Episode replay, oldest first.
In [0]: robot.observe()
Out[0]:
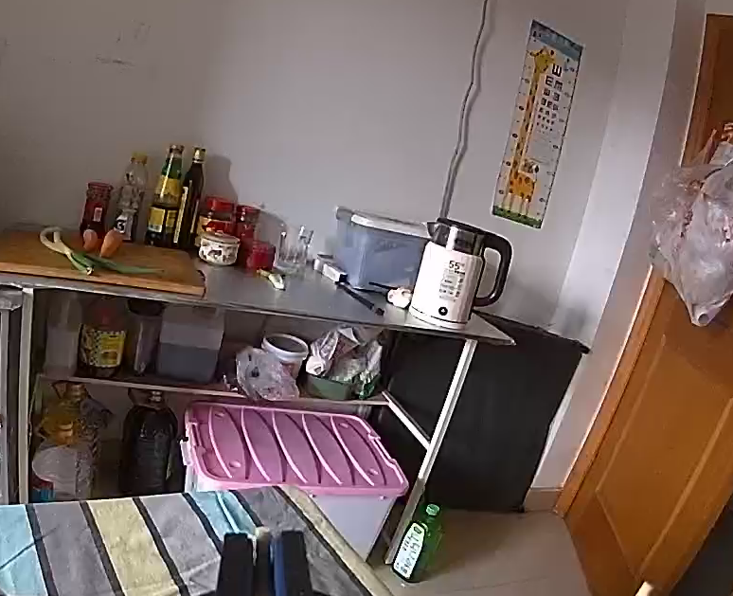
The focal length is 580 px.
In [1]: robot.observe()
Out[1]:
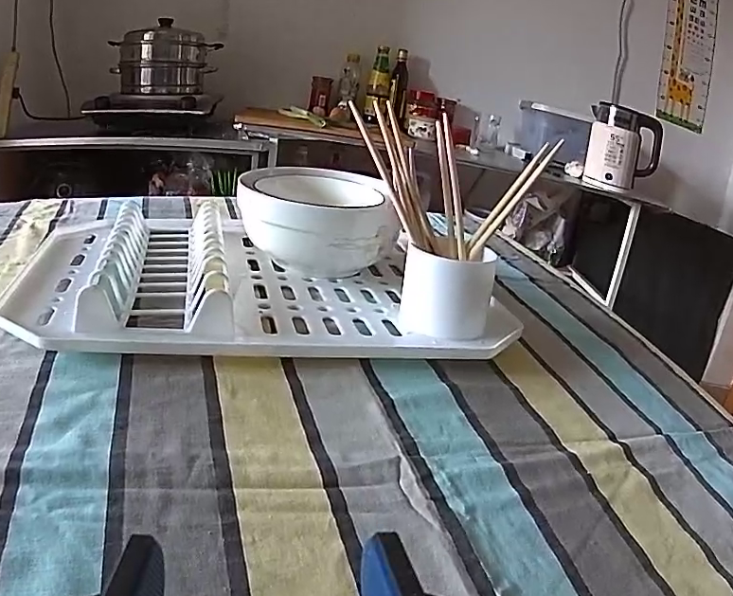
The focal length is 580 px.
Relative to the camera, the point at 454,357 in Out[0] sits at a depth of 1.52 m.
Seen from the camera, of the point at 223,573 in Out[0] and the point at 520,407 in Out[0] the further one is the point at 520,407 in Out[0].
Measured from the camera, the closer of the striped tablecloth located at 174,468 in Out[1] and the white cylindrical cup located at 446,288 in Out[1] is the striped tablecloth.
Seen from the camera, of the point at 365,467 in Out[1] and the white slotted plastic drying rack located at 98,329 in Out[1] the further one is the white slotted plastic drying rack located at 98,329 in Out[1].
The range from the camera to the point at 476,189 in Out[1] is 1.92 m.
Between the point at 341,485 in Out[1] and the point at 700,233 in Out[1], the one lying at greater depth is the point at 700,233 in Out[1].
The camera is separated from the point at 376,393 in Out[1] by 0.36 m.
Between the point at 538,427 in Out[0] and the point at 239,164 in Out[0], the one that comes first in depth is the point at 239,164 in Out[0].
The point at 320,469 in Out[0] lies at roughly 1.36 m from the camera.
